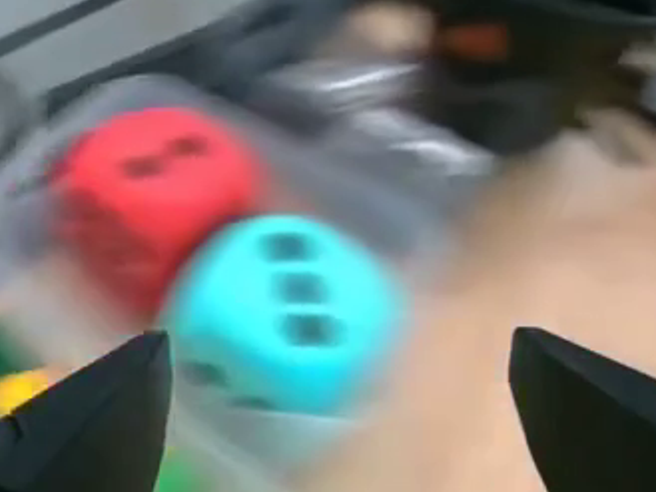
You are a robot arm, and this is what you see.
**Question:** To centre the red die @ 152,190 in view, should the wrist camera pan left or right?
**Answer:** left

**Question:** After mirroring the image left-to-right, would the red die @ 152,190 sit to the left or right of the teal die @ 280,311?
**Answer:** right

